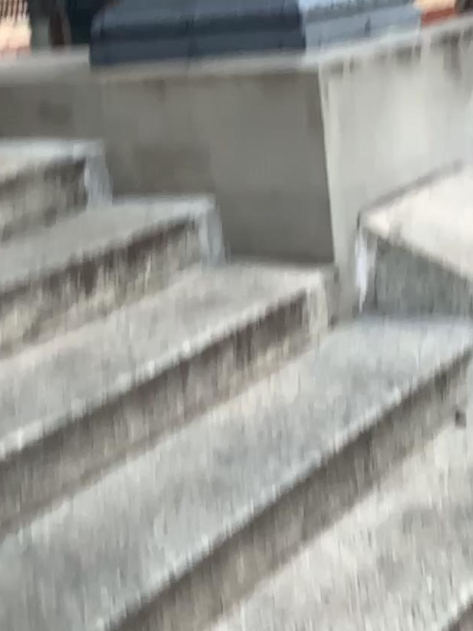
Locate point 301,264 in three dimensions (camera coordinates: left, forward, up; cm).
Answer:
(-15, 274, 12)

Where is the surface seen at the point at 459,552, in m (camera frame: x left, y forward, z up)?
(-0.37, 1.98, -0.39)

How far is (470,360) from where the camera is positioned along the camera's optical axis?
252cm

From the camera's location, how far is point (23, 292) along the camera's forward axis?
2444 millimetres

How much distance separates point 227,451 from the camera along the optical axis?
2115 mm

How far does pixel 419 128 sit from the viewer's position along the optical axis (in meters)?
3.02

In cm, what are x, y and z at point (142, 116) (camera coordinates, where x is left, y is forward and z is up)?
(22, 290, 47)

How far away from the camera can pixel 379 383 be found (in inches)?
93.1

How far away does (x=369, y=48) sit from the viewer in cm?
278

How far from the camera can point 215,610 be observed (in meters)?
1.84

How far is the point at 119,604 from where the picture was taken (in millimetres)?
1713

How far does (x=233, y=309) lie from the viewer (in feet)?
8.06
